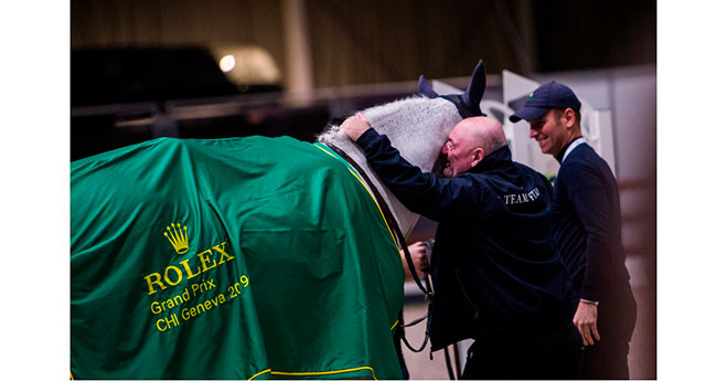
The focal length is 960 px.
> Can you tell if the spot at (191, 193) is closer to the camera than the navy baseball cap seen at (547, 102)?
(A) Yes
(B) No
A
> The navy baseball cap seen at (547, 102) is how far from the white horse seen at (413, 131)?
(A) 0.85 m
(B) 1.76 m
A
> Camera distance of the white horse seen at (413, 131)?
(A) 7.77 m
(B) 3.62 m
B
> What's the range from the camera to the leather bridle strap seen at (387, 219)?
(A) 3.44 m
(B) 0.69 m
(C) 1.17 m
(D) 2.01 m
A
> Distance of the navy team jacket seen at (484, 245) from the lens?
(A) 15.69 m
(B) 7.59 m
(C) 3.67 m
C
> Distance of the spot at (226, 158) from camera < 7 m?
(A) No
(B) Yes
B
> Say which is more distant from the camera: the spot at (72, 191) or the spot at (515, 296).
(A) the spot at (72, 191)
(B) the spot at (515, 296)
B
